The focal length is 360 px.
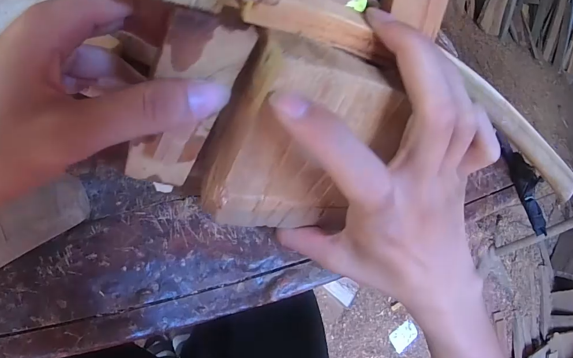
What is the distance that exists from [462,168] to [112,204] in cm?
22.5

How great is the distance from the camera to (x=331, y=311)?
112.6 centimetres

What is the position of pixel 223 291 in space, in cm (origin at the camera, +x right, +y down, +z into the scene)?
(-4.3, 7.9, 23.9)

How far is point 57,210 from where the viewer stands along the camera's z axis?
0.186 metres

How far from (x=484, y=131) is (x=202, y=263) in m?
0.194

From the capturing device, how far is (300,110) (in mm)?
128

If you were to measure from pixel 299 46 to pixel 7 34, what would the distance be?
0.370ft

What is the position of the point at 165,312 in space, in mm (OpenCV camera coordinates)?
(-79, 90, 217)

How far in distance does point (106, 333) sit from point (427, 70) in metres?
0.232

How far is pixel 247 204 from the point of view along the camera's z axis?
0.193 metres

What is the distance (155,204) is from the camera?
0.771 feet

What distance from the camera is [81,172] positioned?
226 millimetres

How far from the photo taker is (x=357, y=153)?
12.5 centimetres

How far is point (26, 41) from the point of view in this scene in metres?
0.097

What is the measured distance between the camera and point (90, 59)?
157 millimetres

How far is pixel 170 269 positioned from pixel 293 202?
0.315 feet

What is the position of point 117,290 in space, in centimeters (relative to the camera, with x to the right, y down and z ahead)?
(-11.0, 7.3, 20.7)
